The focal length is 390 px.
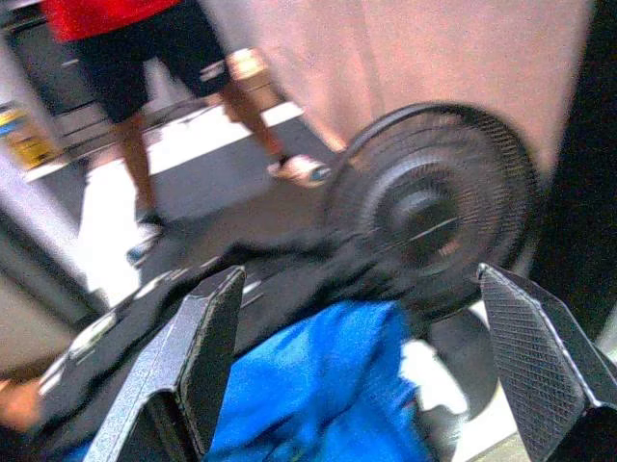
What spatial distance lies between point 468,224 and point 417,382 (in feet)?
1.058

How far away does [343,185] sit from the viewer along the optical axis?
498 millimetres

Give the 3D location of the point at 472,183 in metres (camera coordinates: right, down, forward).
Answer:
(0.227, -0.070, 0.549)

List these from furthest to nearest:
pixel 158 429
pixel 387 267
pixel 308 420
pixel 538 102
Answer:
pixel 538 102 > pixel 387 267 > pixel 308 420 > pixel 158 429

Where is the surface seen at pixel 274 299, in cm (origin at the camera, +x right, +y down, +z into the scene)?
(-2.9, 5.3, 30.8)

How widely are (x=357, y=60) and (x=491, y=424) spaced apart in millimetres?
887

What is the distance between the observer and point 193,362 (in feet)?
0.241

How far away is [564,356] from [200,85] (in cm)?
119.6

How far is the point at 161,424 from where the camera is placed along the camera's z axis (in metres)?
0.068

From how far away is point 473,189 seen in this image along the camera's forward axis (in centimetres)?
55.3

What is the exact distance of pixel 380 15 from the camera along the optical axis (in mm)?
831

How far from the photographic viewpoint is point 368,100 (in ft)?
3.434

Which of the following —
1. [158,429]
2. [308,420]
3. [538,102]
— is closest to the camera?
[158,429]

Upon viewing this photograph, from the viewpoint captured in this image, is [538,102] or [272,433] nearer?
[272,433]

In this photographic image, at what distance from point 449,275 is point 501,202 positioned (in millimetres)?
131

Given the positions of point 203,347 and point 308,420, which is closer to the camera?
point 203,347

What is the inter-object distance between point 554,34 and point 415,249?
0.334m

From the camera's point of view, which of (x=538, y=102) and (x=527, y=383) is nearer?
(x=527, y=383)

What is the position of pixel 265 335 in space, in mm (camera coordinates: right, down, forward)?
(-34, 78, 297)

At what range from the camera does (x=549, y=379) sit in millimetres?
75

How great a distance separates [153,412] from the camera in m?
0.066

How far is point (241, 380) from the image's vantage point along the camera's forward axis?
0.271 metres

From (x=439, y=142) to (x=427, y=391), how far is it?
1.065 ft
